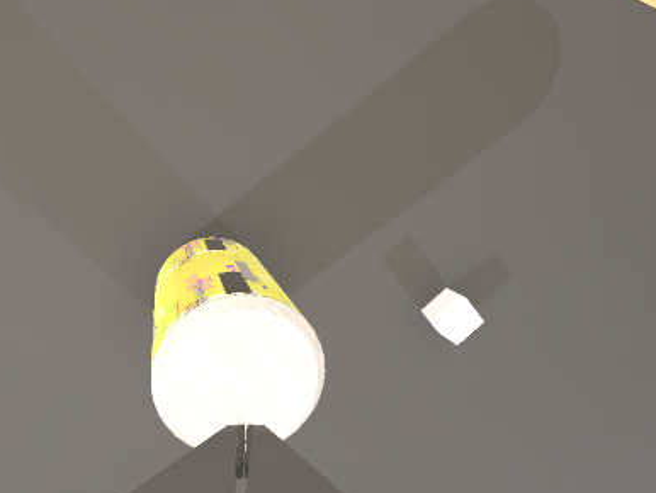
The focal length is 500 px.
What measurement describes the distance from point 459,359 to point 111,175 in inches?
10.09

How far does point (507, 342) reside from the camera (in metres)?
0.366

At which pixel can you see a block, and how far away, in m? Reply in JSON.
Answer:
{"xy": [452, 315], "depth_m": 0.321}

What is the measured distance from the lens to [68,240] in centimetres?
26.1

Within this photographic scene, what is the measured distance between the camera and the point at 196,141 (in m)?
0.273

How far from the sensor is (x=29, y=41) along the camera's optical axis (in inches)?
9.40

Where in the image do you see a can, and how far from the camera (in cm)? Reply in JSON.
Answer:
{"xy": [230, 345], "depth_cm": 17.4}

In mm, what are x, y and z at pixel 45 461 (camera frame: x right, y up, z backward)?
(-174, -132, -279)

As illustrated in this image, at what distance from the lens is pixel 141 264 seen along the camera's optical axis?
27.6 cm

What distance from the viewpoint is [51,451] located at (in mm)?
280

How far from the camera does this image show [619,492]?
17.06 inches

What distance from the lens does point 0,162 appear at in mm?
244

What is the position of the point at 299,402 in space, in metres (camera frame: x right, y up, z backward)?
(-0.011, -0.059, -0.188)
